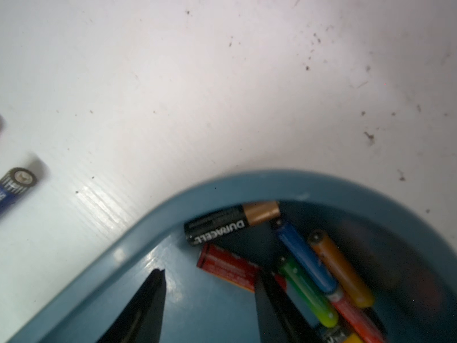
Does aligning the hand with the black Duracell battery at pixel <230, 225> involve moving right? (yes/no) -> yes
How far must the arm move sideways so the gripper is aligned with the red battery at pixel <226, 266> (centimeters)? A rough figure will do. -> right: 1 cm
